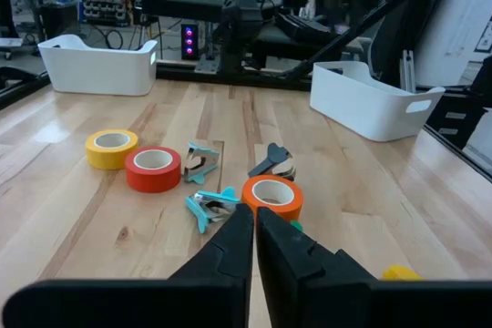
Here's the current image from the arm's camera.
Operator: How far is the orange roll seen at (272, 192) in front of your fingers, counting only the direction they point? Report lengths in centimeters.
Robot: 16.6
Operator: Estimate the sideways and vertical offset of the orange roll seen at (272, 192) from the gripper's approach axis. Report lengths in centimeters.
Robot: right 3.3, down 6.8
